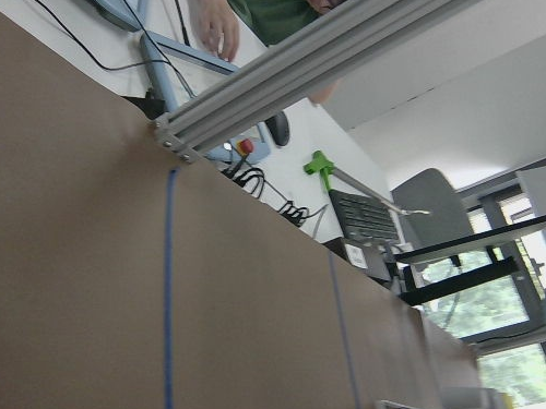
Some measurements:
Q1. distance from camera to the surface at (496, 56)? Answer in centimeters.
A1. 222.2 cm.

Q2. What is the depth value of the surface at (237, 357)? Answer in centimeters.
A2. 58.7 cm.

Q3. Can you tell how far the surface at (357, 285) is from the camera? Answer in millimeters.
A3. 977 mm.

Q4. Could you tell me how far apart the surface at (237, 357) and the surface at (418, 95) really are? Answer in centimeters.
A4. 204.0 cm.

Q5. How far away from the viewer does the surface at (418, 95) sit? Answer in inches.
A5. 93.5 in.

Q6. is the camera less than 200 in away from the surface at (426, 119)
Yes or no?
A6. Yes.

